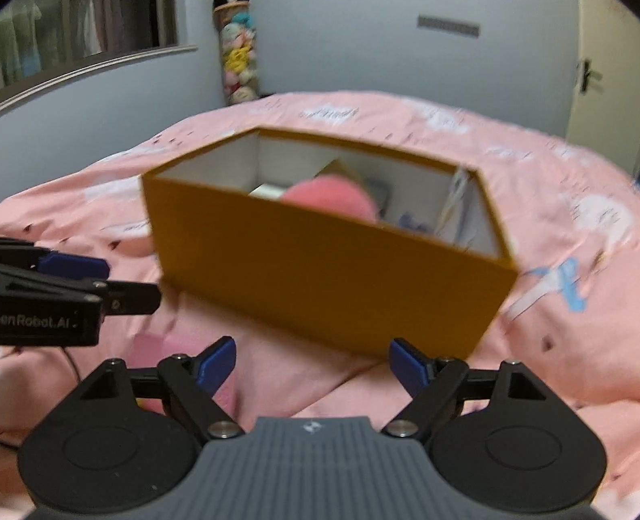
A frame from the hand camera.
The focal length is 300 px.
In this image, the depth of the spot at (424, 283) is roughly 18 centimeters.
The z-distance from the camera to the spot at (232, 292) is 25 centimeters.
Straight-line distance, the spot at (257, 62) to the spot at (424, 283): 244 centimeters.
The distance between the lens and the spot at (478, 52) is 146 centimeters.
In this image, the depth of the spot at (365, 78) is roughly 185 centimeters.
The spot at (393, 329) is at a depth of 21 centimeters.
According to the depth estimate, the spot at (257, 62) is 197 centimeters from the camera.
